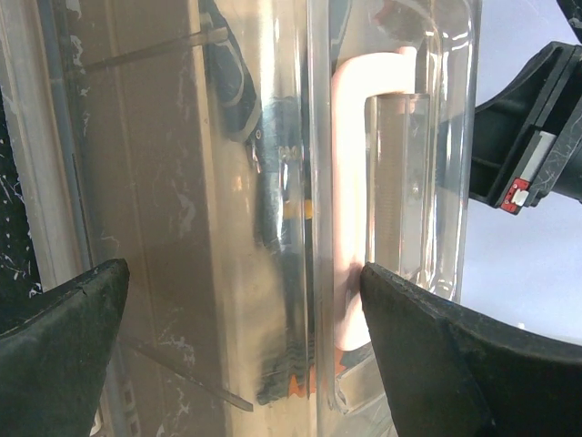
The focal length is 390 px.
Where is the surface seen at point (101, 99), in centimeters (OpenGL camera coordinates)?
(-6.9, 4.3, -13.6)

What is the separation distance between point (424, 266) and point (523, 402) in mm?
147

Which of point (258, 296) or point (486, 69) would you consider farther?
point (486, 69)

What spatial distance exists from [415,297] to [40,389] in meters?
0.09

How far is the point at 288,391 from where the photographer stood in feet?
0.45

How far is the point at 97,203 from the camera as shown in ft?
0.49

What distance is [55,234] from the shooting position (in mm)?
156

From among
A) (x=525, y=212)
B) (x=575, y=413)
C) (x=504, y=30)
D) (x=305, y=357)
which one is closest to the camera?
(x=575, y=413)

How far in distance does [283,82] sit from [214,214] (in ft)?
0.14

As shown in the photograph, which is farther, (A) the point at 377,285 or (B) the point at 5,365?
(A) the point at 377,285

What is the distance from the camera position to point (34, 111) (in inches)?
5.74

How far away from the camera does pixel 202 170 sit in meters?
0.12

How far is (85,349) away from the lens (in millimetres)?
105

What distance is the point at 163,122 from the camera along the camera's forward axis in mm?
122

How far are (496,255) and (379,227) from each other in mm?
766

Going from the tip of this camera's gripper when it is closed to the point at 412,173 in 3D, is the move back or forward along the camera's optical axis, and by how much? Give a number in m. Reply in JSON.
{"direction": "forward", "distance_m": 0.033}

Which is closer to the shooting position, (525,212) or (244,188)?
(244,188)

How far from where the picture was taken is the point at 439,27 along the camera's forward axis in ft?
0.64

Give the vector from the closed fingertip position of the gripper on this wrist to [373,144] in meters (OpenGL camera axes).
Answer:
(0.051, 0.049, -0.014)

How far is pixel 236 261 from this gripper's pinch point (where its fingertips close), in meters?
0.03

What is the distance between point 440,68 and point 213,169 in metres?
0.14

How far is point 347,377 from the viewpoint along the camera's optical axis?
0.16 m

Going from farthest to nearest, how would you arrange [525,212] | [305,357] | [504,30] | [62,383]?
[525,212] → [504,30] → [305,357] → [62,383]

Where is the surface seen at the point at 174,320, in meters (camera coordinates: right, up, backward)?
(-0.042, -0.037, -0.138)

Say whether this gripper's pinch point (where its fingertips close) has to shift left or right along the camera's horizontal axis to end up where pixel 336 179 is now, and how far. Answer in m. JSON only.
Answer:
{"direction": "right", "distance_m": 0.034}

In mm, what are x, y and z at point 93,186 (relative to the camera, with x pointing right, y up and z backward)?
(-79, 13, -150)

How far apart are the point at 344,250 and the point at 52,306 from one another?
3.67 inches
